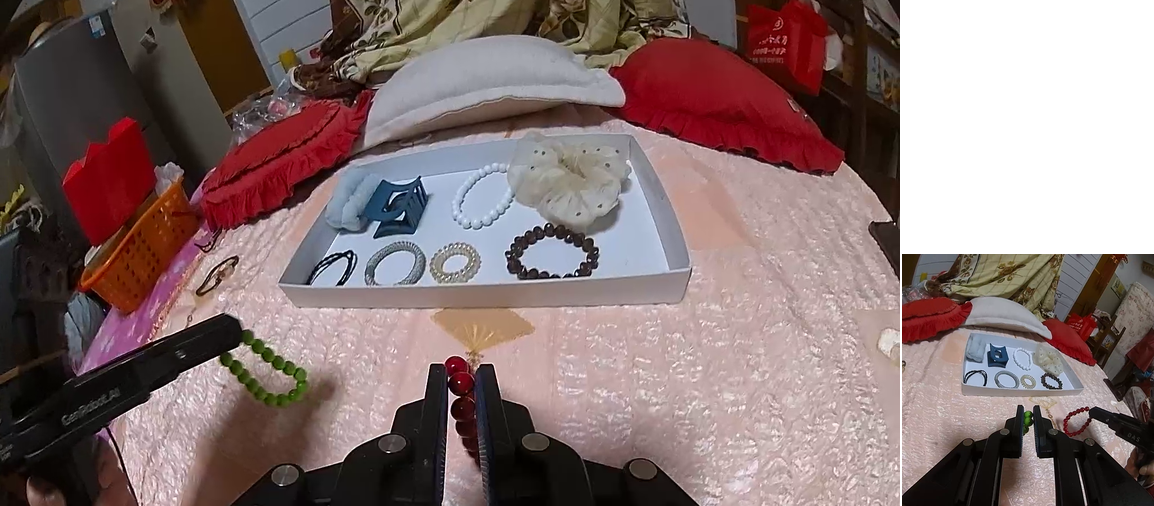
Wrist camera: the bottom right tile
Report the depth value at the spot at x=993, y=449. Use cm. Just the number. 6.1
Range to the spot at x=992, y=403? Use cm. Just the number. 22.3
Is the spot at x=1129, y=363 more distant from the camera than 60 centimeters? yes
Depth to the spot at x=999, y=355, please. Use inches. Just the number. 11.6
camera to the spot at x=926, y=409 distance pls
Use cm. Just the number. 14.8
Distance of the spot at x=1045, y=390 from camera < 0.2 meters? no
